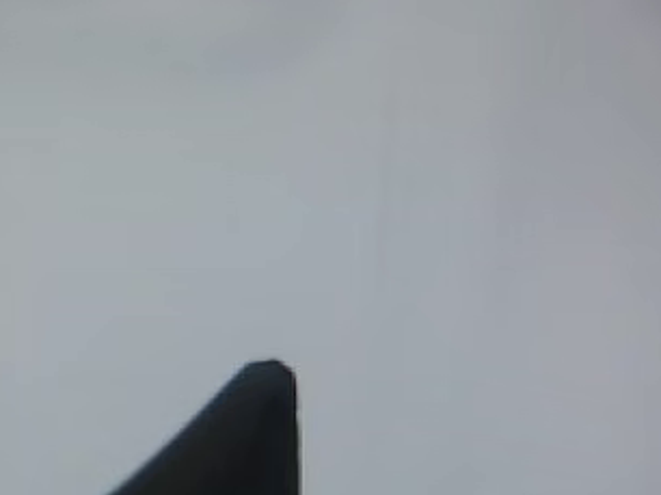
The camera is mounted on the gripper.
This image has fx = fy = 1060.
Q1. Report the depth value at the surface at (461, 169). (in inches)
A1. 10.5 in.

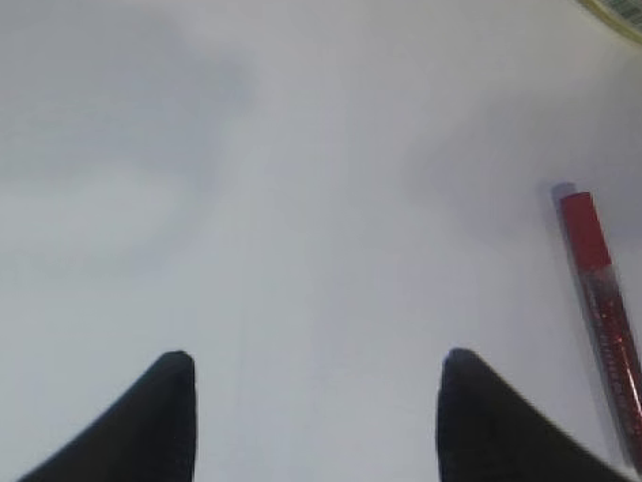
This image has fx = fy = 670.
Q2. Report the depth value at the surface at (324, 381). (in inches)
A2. 11.2 in.

